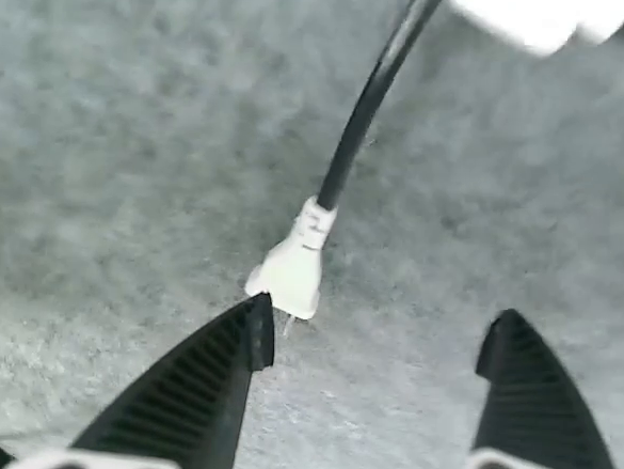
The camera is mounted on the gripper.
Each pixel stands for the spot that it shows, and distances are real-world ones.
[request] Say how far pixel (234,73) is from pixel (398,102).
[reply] Approximately 1.9 inches.
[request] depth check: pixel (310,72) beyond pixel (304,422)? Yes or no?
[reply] No.
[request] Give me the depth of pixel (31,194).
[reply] Approximately 6.7 inches.
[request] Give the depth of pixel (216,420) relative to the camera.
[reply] Approximately 3.5 inches.
